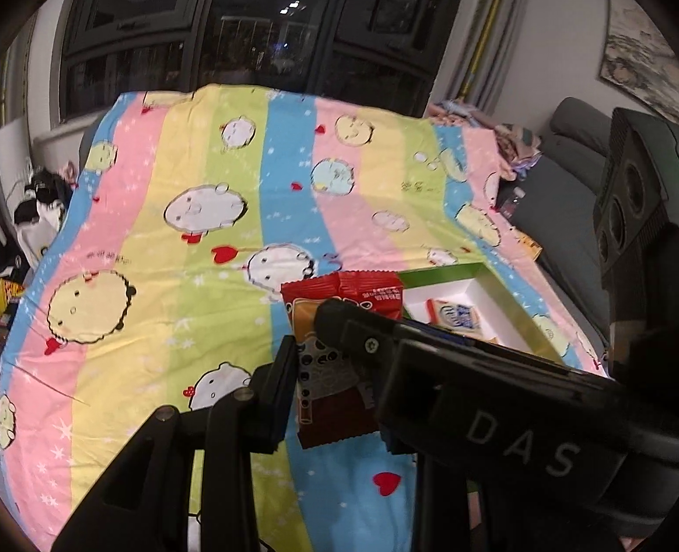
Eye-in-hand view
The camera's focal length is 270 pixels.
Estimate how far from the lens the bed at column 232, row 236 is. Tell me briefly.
I'd say 41.1 cm.
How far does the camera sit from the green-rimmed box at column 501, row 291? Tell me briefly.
Looks like 36.0 cm.
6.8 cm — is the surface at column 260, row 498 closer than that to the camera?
no
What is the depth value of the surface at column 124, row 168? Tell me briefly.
That's 39.3 cm.
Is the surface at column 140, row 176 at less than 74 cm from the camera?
yes
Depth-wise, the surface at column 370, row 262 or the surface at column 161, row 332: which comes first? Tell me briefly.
The surface at column 161, row 332 is closer.
